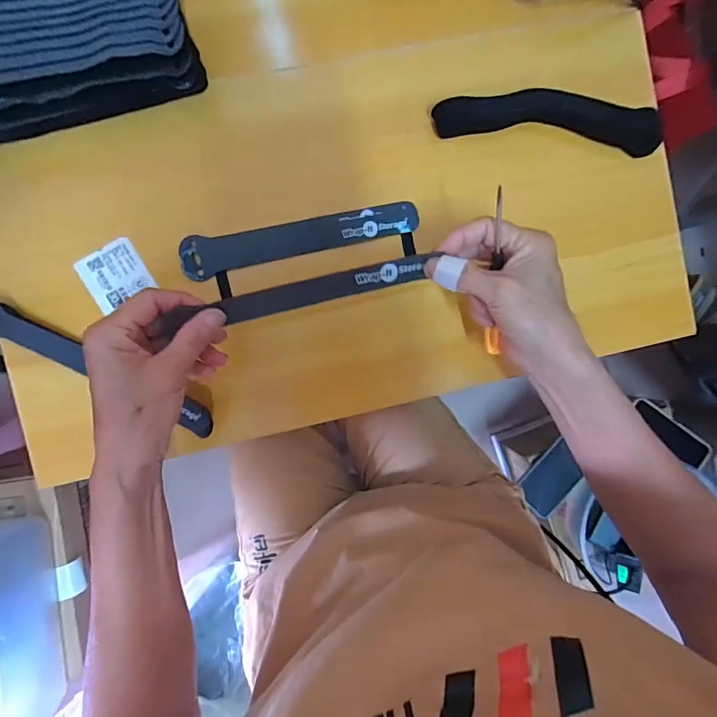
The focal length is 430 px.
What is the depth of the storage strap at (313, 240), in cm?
36.4
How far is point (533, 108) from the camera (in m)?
0.35
